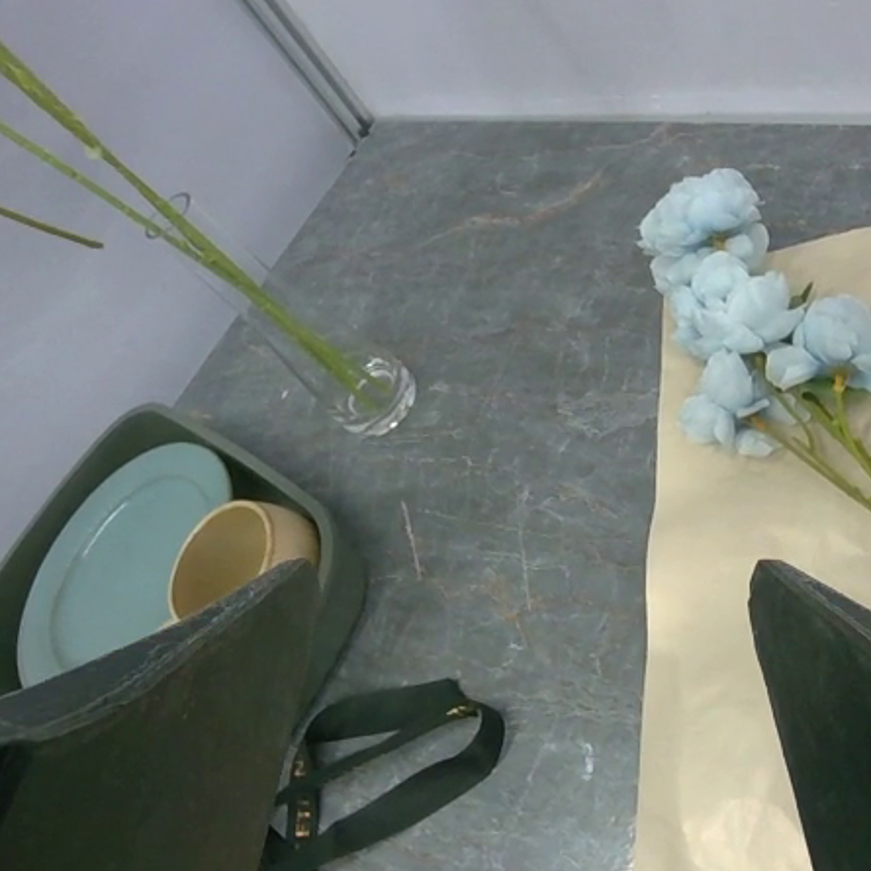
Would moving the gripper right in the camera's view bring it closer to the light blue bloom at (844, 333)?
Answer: Yes.
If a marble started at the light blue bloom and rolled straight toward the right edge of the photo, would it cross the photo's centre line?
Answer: No.
